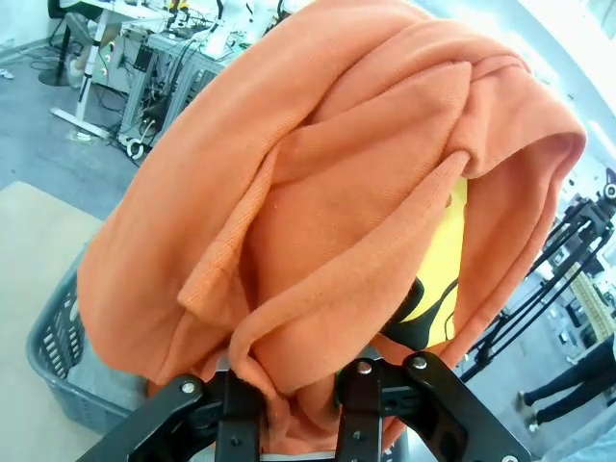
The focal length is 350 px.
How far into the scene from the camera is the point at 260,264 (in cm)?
10.3

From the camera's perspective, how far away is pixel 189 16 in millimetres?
1805

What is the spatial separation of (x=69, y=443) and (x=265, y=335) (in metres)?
0.28

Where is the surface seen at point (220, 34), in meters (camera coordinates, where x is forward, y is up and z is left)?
(1.573, 1.083, 0.451)

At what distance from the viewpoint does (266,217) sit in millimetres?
100

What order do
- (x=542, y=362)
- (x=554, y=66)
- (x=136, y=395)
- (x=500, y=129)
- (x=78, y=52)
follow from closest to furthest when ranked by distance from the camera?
(x=500, y=129)
(x=136, y=395)
(x=78, y=52)
(x=542, y=362)
(x=554, y=66)

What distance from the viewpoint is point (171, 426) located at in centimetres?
8.6

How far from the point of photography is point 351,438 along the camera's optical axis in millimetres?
78

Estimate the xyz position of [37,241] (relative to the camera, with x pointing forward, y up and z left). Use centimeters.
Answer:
(34.4, 0.0, 33.6)

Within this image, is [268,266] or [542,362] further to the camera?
[542,362]

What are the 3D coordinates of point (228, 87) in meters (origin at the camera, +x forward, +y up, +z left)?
(0.098, 0.047, 0.024)

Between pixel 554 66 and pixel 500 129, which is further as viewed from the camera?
pixel 554 66

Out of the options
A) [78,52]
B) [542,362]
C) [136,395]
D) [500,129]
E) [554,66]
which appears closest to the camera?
[500,129]

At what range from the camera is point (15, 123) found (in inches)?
58.46

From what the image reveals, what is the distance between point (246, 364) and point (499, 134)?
9.5 centimetres

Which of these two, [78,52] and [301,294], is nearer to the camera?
[301,294]

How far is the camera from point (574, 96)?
3438mm

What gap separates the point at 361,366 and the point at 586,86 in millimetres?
4878

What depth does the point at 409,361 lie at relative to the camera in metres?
0.10

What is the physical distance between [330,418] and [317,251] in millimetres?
59

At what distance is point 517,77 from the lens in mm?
80

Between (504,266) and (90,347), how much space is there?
294 mm

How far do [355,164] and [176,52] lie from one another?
1.82 m
